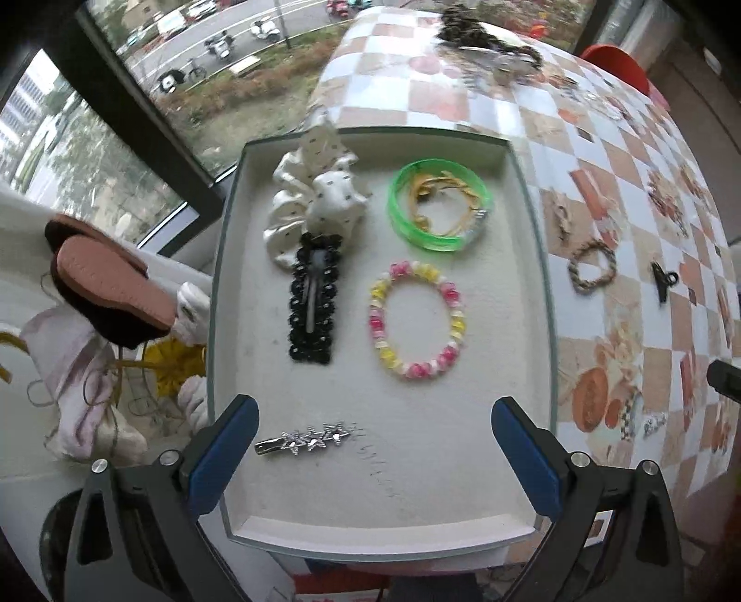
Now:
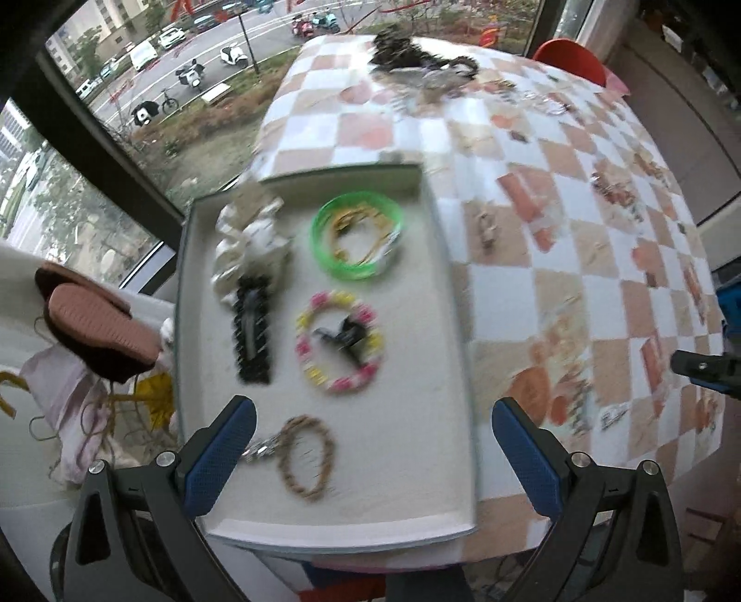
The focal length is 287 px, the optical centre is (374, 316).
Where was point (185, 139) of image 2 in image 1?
[210, 108]
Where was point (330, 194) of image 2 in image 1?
[409, 158]
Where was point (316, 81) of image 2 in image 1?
[379, 46]
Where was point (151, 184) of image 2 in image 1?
[182, 144]
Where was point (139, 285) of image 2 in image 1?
[157, 246]
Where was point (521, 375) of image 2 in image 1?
[586, 374]
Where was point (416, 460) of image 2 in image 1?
[483, 458]
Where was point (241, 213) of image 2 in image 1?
[309, 161]
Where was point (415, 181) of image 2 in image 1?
[498, 160]
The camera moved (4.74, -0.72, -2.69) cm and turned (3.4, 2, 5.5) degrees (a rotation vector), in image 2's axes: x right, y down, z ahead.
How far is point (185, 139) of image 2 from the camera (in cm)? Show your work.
Match in image 1: (210, 108)
Lens distortion: too large to triangulate
Depth ≈ 131.8 cm
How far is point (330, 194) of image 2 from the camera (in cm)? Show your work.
Match in image 1: (409, 158)
Lens distortion: too large to triangulate
Depth ≈ 23.4 cm
